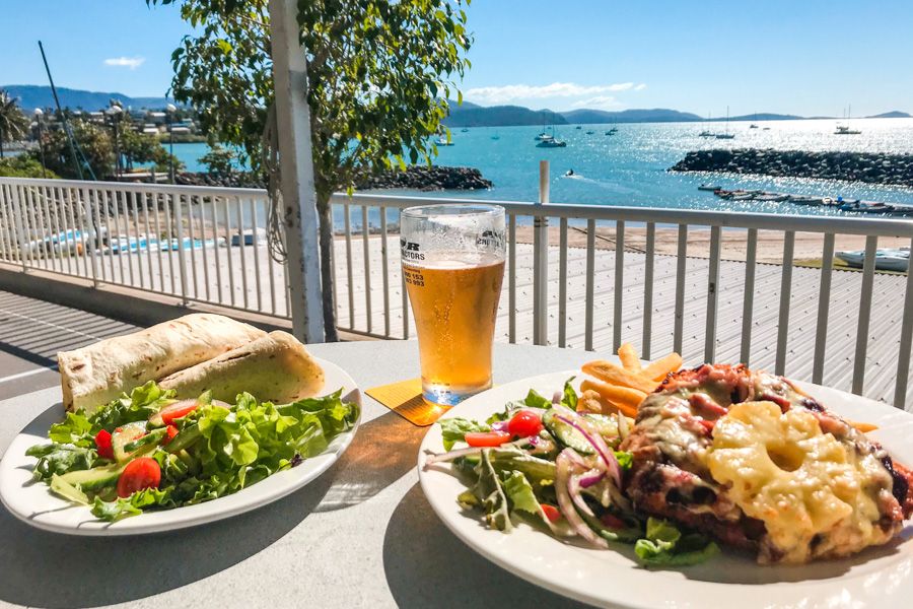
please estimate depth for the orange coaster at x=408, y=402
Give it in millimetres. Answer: 706
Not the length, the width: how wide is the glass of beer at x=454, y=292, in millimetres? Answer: 65
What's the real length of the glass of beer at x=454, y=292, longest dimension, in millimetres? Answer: 144
